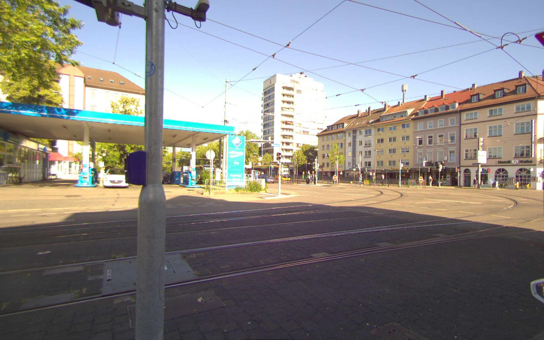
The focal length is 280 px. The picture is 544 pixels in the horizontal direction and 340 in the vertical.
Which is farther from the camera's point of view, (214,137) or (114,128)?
(214,137)

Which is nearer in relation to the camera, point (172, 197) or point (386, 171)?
point (172, 197)

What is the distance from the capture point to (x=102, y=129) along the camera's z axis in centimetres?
2461

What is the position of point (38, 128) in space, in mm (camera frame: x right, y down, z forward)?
(-20638, -3664, 24421)

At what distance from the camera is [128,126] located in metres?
22.5

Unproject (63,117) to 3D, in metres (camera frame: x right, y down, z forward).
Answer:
(-14.17, -3.54, 18.74)

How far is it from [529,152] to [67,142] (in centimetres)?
7724

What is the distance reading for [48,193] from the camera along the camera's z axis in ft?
49.6

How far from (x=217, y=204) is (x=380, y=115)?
223ft

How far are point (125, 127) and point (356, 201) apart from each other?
19.4m

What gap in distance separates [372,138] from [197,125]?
5968 cm

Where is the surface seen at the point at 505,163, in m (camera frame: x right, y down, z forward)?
(40.00, -1.47, 48.27)

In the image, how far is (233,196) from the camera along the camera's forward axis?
53.2 feet

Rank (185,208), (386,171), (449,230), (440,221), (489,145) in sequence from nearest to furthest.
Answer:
(449,230) → (440,221) → (185,208) → (489,145) → (386,171)

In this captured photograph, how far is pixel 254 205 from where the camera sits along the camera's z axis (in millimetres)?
11377

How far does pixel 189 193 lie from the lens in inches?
685

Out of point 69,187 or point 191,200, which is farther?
point 69,187

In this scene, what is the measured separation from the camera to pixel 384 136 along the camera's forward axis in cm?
6976

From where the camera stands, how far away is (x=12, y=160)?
79.1 feet

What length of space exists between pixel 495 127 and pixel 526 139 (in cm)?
524

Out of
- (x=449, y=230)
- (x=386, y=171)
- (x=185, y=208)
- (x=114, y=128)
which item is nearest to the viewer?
(x=449, y=230)

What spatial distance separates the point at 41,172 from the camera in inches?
1466

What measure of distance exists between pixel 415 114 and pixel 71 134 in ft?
207
